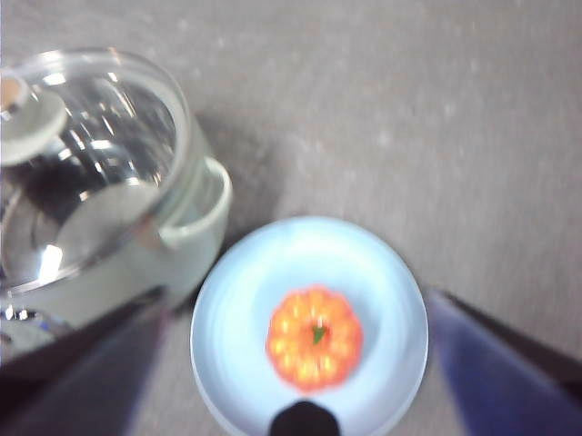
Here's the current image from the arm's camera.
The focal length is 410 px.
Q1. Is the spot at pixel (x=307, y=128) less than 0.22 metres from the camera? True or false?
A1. False.

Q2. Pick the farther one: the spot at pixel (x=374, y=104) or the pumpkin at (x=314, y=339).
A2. The spot at pixel (x=374, y=104).

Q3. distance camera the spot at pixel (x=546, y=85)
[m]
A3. 0.494 metres.

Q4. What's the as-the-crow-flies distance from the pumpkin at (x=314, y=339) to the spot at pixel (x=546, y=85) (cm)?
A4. 42.3 centimetres.

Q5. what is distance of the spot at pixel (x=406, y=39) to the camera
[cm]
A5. 56.0 centimetres.

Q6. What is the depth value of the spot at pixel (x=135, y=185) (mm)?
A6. 451 millimetres.

